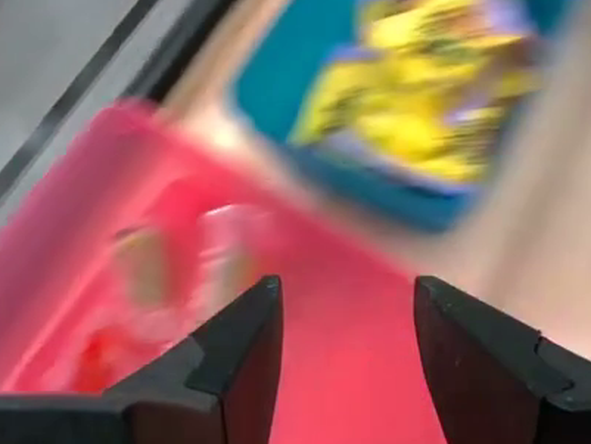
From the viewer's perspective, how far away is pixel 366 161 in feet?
0.835

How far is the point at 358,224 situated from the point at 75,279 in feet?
0.547

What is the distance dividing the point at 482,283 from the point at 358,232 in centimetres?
6.7

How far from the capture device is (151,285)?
0.264 metres

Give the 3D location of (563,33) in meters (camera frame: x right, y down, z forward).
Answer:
(0.152, -0.107, 0.263)

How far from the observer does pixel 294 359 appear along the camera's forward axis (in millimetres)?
242

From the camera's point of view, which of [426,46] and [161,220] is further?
[161,220]

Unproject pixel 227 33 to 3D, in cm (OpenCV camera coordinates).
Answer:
(-4.6, -13.0, 32.6)

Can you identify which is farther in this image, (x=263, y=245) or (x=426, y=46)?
(x=263, y=245)

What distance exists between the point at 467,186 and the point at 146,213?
185 mm

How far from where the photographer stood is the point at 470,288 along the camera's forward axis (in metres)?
0.231

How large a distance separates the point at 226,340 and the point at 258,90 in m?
0.189

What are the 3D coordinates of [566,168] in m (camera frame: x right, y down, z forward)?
(0.138, -0.027, 0.238)

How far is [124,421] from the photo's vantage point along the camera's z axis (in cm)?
3.6

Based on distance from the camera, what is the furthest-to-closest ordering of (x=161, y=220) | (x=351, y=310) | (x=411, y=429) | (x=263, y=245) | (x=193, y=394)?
(x=161, y=220) > (x=263, y=245) > (x=351, y=310) > (x=411, y=429) > (x=193, y=394)

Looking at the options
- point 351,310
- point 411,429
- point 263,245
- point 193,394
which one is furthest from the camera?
point 263,245

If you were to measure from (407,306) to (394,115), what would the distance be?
98 millimetres

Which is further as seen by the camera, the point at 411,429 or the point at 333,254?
the point at 333,254

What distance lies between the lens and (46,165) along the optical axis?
1464 mm

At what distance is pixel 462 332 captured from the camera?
3.11 inches

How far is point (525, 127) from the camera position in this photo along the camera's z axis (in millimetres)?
251

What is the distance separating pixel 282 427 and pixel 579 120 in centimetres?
21.8

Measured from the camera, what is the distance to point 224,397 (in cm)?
6.0
